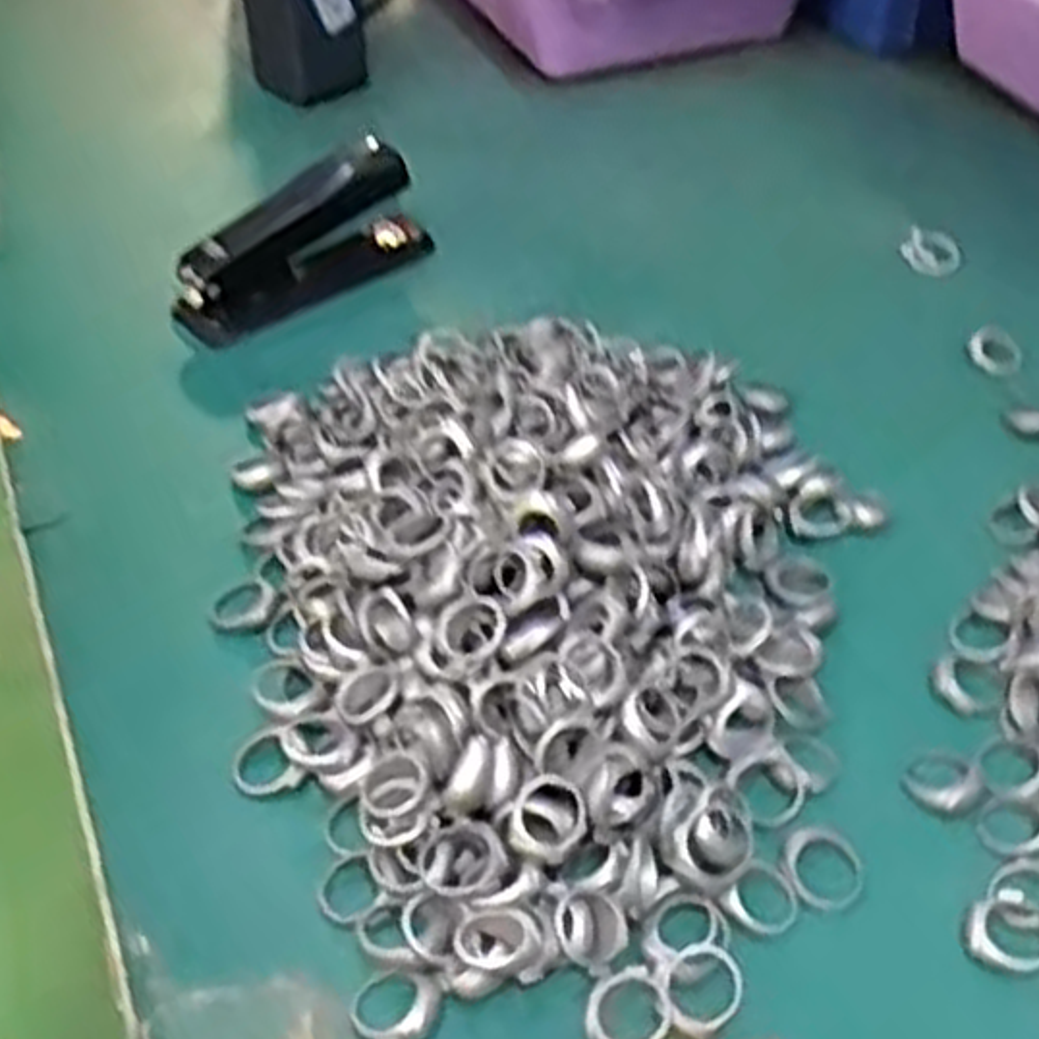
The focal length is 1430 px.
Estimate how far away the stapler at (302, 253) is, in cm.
65.7
